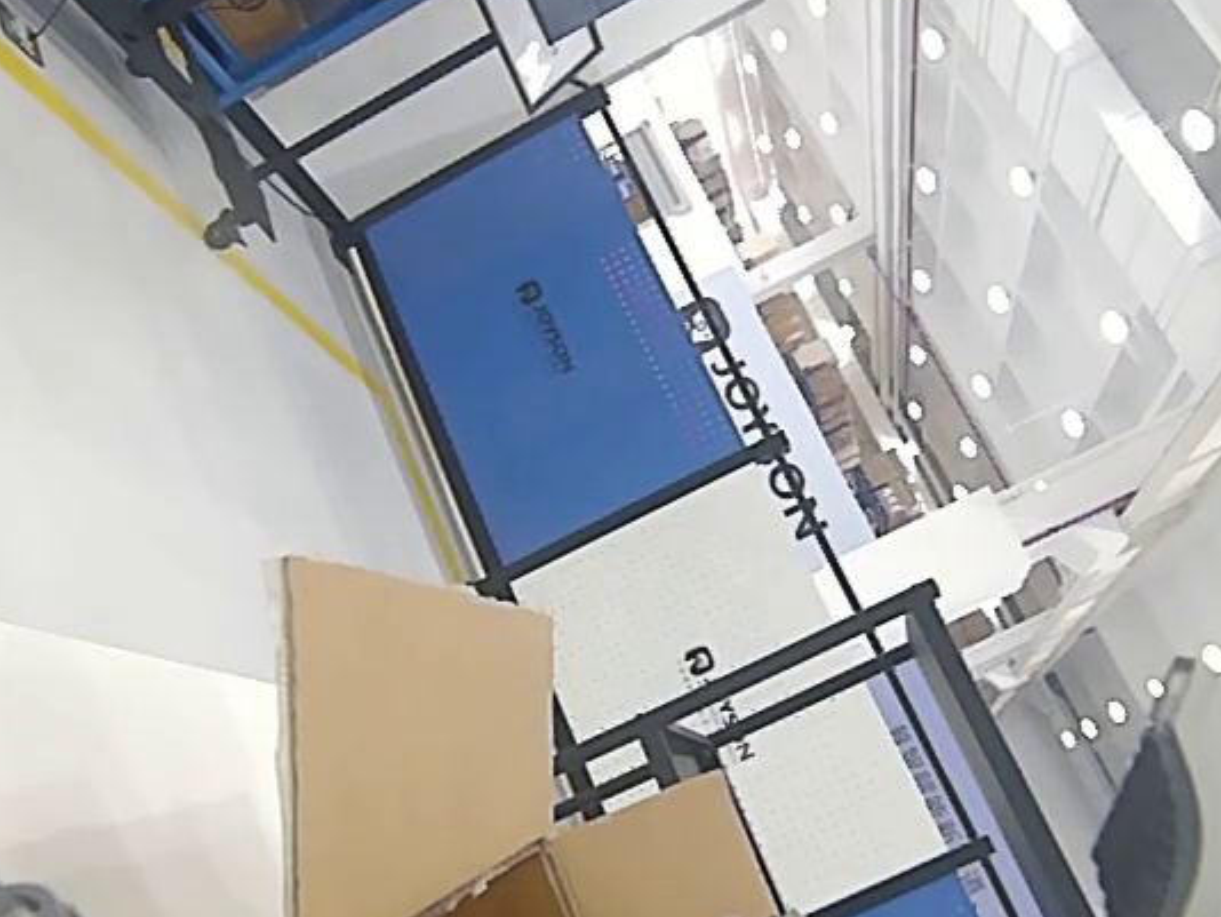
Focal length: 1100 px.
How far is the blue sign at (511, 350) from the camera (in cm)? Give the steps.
Physical size ≈ 86.5 cm
Edges: (426, 391), (660, 281)
Size in the image = √((660 - 426)² + (391 - 281)²) = 259 px
Depth = focal length · physical size / size in the image = 1100 · 86.5 / 259 = 367.4 cm
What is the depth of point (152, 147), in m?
2.655
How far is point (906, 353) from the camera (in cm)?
616.7
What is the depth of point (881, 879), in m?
3.134
